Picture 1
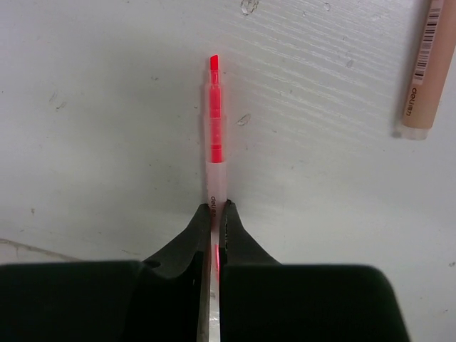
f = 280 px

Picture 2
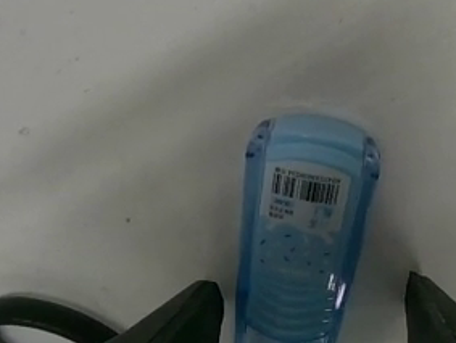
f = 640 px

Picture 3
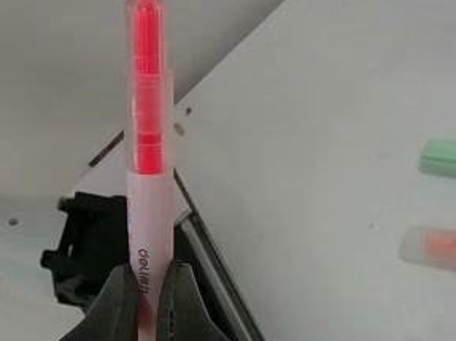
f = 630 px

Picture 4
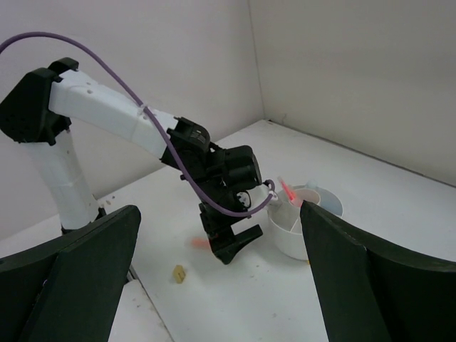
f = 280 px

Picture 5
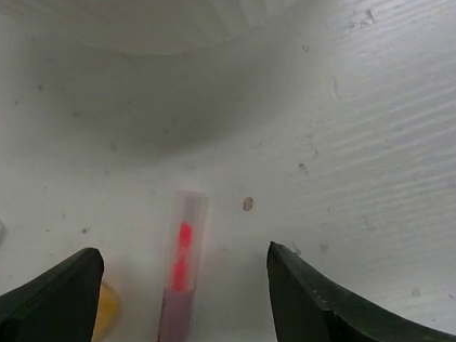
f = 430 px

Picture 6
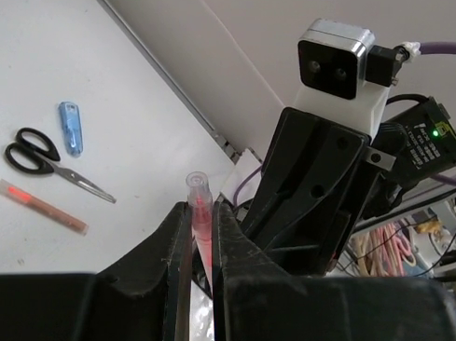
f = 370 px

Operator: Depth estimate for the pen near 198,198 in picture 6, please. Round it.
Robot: 14 cm
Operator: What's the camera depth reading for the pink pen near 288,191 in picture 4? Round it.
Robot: 55 cm
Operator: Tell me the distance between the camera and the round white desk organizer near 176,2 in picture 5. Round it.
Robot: 9 cm
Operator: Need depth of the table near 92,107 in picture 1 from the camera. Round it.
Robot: 12 cm
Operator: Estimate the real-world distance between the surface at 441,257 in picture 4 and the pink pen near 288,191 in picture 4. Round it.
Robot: 31 cm
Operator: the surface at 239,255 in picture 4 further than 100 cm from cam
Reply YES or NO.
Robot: NO
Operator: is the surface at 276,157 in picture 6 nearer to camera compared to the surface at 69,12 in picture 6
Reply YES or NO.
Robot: YES
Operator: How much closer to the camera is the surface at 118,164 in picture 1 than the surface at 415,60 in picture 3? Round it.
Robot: 40 cm
